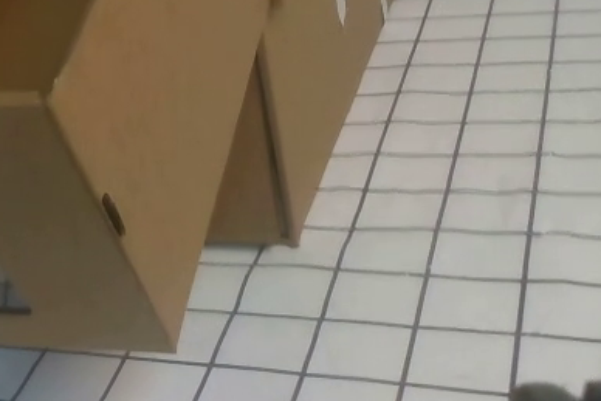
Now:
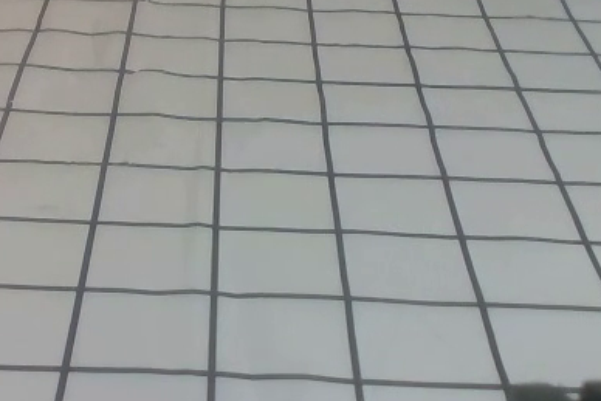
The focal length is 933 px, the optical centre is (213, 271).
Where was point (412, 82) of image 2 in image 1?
out of view
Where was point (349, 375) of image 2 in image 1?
out of view
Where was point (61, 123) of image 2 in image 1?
[475, 289]
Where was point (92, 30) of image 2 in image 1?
[498, 188]
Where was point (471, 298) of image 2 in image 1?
out of view
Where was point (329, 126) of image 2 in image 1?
out of view
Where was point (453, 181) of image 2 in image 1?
out of view
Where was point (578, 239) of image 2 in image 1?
out of view
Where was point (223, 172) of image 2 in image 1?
out of view
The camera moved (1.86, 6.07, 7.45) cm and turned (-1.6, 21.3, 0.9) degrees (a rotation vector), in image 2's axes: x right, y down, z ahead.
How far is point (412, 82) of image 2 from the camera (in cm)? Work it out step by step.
In image 1: out of view, so can't triangulate
Depth by eye ≈ 44.8 cm
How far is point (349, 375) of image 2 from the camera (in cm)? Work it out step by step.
In image 1: out of view, so can't triangulate
Depth by eye ≈ 30.1 cm
